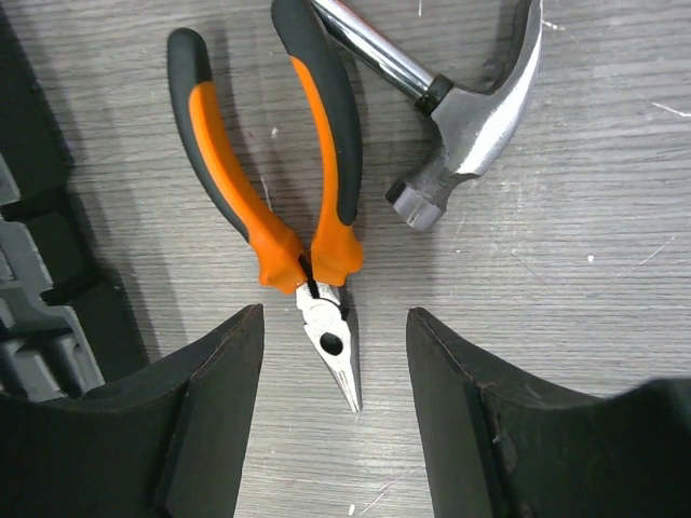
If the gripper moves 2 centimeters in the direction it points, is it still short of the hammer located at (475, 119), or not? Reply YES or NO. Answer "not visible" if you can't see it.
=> YES
